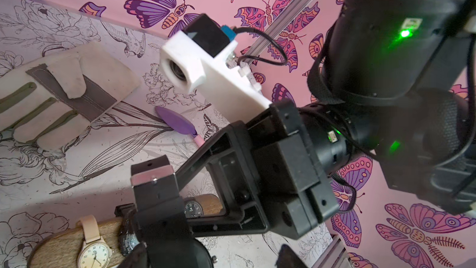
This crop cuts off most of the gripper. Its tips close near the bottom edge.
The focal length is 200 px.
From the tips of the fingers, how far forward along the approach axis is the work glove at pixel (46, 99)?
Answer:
Approximately 26.5cm.
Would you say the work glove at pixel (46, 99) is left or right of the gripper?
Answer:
Left.
